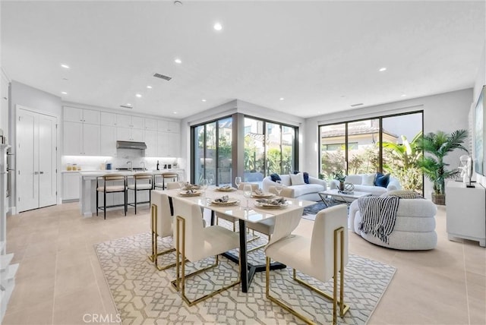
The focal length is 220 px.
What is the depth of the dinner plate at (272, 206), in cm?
202.5
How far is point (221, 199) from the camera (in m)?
2.272
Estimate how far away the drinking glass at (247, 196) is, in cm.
242.4
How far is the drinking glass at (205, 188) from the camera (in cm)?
311.3
